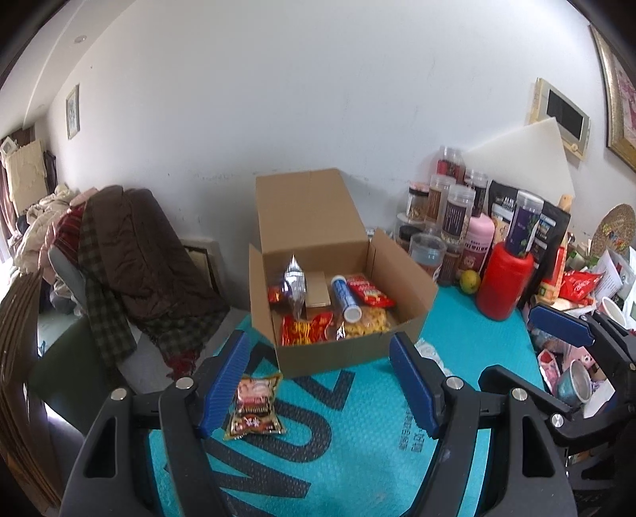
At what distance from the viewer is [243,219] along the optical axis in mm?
825

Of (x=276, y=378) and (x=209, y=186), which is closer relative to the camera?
(x=276, y=378)

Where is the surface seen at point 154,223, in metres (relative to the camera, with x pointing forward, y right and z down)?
(0.705, -0.568, -0.159)

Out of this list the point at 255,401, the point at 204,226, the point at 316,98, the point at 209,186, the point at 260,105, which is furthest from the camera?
the point at 204,226

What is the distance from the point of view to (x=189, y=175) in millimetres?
787

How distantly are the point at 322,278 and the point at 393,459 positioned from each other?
1.148 ft

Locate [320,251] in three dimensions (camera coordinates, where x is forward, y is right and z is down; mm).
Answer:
(507, 8, -36)

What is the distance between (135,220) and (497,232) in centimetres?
103.6

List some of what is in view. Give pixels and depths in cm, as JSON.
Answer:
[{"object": "open cardboard box", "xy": [349, 350], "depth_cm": 32.6}, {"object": "red bottle", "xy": [503, 284], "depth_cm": 38.1}, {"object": "brown-red snack packet", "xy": [256, 405], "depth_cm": 26.6}, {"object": "pink bottle", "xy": [479, 249], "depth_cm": 47.7}, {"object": "teal mat", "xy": [357, 446], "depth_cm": 25.1}, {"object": "blue-and-white tube", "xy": [346, 300], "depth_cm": 39.2}]

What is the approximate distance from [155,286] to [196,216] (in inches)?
13.46

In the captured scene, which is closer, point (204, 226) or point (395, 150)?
point (395, 150)

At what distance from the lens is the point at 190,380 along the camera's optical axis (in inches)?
2.66

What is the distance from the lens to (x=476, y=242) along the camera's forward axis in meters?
0.472

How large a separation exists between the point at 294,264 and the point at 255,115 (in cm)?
49.0

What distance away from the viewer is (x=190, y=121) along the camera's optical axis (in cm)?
66.0

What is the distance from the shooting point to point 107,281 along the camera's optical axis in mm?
502

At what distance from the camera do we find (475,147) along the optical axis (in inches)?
18.46

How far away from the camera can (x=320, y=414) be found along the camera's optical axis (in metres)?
0.292
